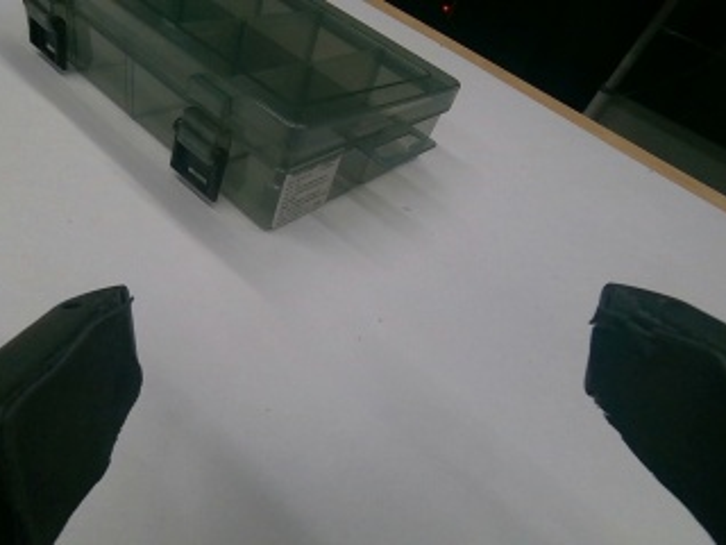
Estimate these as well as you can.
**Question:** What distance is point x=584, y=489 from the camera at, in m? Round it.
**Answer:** ~0.17m

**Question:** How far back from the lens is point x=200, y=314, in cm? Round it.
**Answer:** ~17cm

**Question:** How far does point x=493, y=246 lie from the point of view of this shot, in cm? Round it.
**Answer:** ~25cm

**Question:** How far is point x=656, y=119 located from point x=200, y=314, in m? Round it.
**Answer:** ~1.72m

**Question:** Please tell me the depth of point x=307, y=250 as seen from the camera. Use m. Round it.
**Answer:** ~0.21m

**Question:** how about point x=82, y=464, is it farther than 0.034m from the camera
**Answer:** yes

